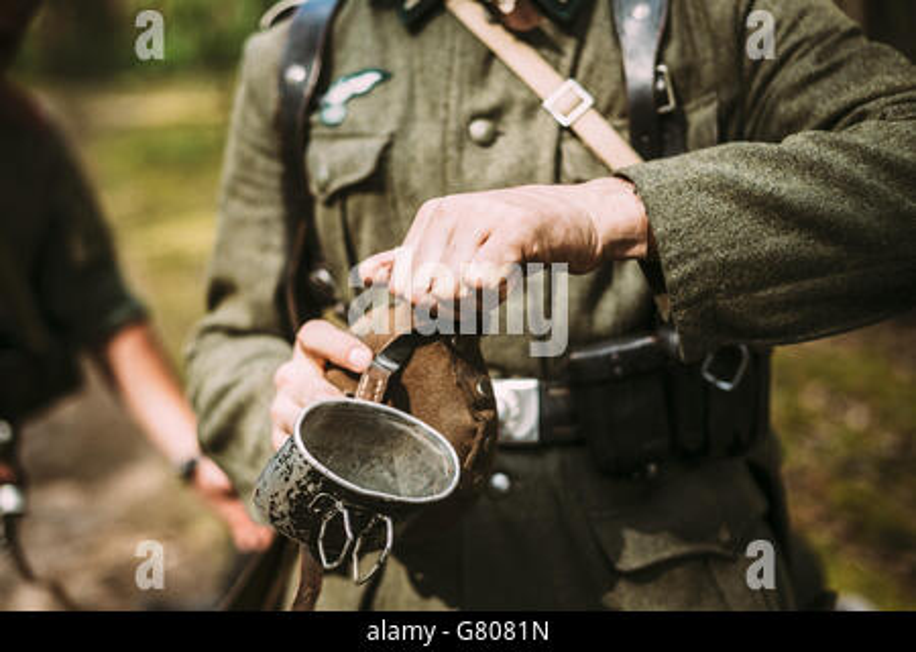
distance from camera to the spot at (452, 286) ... 28.2 inches
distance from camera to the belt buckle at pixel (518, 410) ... 34.7 inches
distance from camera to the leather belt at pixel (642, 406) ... 34.6 inches
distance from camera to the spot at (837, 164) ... 29.7 inches
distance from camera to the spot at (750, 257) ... 30.0 inches
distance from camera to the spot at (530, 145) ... 34.2 inches
